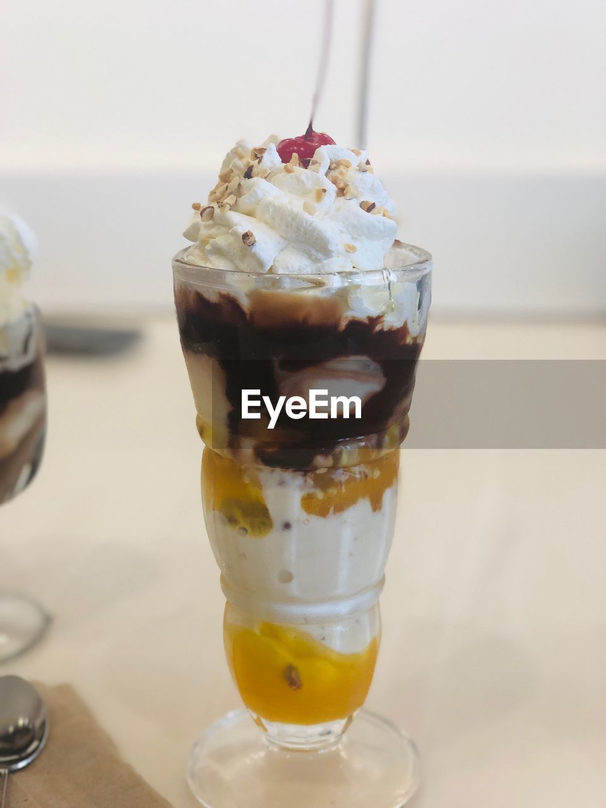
Pixel <601, 630> from the red maraschino cherry at <303, 146>, distance?
Options: 10 in | 17 in | 6 in
10 in
camera to the glass rim at <400, 269> distance pls
Options: 8 in | 15 in | 4 in
15 in
does the red maraschino cherry exceed 30 in in distance from the camera
Options: Yes | No
No
